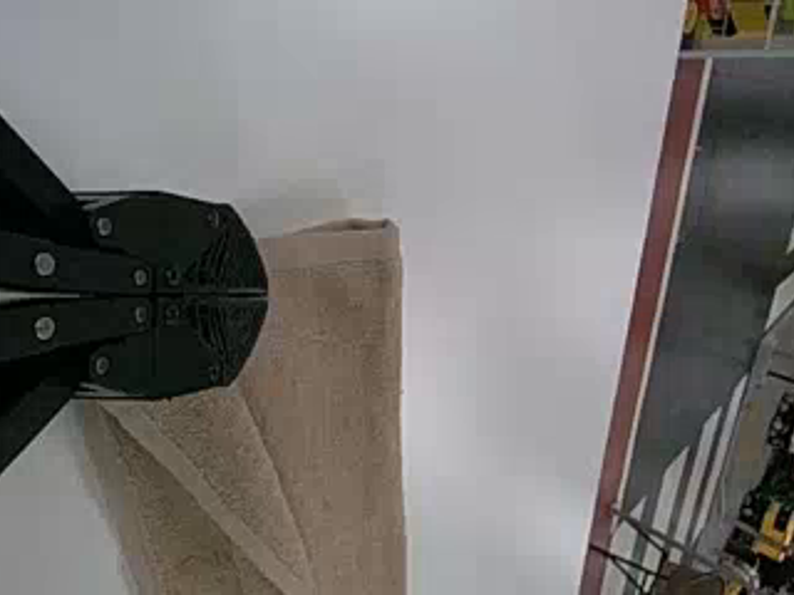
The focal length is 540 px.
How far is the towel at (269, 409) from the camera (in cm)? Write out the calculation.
True span ≈ 15.6 cm
Edges: (85, 412), (397, 407)
Span in the image = √((397 - 85)² + (412 - 407)²) = 312 px
Distance from the camera = focal length · true span / span in the image = 540 · 15.6 / 312 = 27.0 cm
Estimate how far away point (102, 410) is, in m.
0.20
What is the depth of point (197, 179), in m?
0.22
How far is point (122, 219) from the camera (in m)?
0.14
